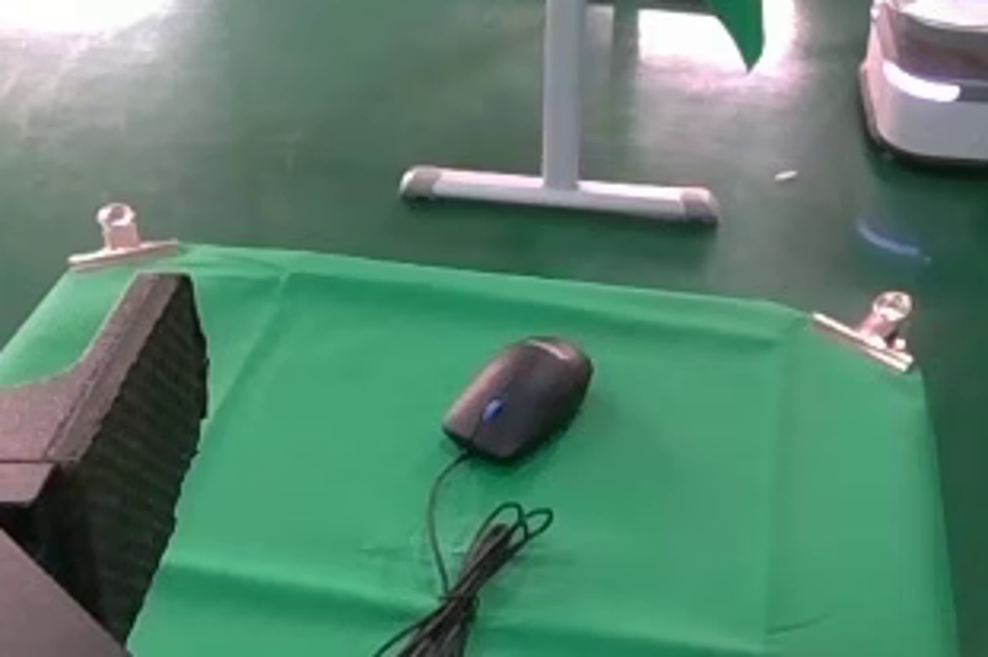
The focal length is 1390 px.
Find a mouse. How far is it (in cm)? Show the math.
Position in the image: (519, 398)
Endpoints: (466, 455), (574, 347)
Size in the image = sqrt((574 - 466)^2 + (455 - 347)^2) = 153 px
Physical size: about 9.7 cm
Depth = focal length * physical size / size in the image = 1390 * 9.7 / 153 = 88.1 cm
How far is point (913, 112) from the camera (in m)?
2.565
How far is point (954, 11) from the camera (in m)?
2.511
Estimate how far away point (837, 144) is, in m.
2.747
